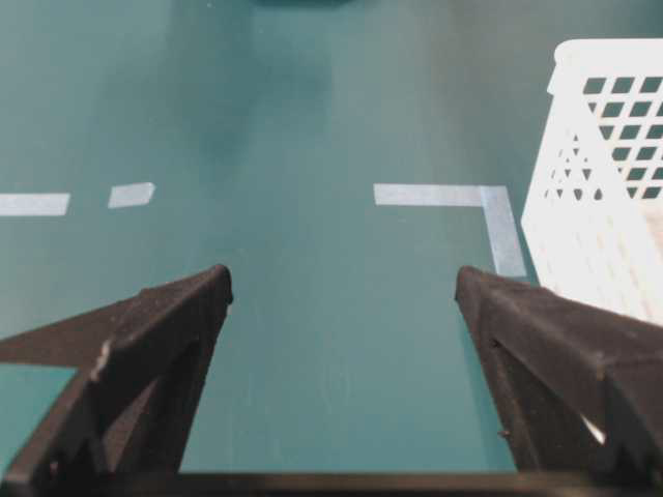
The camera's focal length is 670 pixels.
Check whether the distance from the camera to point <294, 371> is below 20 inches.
Yes.

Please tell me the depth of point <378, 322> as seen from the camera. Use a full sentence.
The depth at point <378, 322> is 14.8 inches.

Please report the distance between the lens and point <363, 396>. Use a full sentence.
Point <363, 396> appears at a camera distance of 13.7 inches.

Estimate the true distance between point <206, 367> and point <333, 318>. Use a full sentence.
Measured in 3D, the distance from point <206, 367> to point <333, 318> is 9.3 inches.

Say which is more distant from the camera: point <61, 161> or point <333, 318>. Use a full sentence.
Between point <61, 161> and point <333, 318>, the object deeper in the scene is point <61, 161>.

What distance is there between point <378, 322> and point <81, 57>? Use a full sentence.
A string stretched from point <378, 322> to point <81, 57> would measure 12.3 inches.

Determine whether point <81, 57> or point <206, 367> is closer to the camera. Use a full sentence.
Checking point <81, 57> against point <206, 367>, the one with less depth is point <206, 367>.

